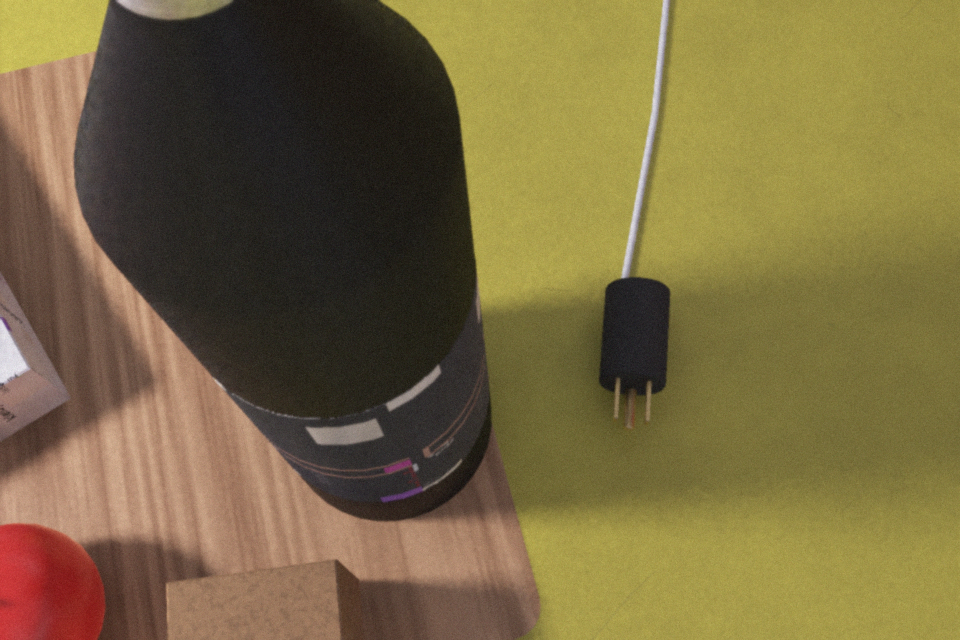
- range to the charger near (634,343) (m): 0.434
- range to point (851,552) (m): 0.430
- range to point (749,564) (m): 0.430
